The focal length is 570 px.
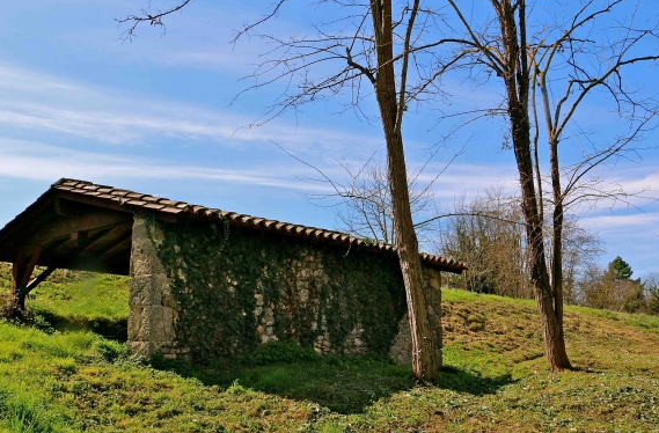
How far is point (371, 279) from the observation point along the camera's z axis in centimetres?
1264

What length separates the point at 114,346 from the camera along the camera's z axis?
9.20 meters

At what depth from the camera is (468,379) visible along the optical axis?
10542 millimetres

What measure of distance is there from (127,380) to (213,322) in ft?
7.34

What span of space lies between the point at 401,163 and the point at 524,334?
40.3 ft

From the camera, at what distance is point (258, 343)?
10326 millimetres

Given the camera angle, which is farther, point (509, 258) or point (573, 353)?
point (509, 258)

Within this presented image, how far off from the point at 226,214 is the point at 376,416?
466 cm

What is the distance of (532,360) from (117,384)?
35.9 ft

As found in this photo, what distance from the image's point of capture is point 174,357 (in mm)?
9194

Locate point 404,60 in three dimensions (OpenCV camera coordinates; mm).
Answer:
(1259, -2594, 9460)

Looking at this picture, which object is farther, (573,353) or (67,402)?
(573,353)

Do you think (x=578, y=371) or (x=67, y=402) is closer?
(x=67, y=402)

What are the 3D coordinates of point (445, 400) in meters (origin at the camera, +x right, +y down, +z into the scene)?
(1.64, 2.60, 7.91)

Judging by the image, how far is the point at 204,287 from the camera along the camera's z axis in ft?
32.3

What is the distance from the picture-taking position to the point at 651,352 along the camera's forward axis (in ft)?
66.9

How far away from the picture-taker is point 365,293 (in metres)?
12.4

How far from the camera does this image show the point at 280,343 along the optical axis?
10604mm

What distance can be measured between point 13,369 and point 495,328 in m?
16.0

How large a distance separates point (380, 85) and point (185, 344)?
5.45m

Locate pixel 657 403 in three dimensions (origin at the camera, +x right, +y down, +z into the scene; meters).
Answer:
(4.53, 2.59, 7.63)

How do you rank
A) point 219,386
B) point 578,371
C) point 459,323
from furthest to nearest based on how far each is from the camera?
point 459,323, point 578,371, point 219,386

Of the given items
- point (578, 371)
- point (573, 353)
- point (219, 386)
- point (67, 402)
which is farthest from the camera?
point (573, 353)
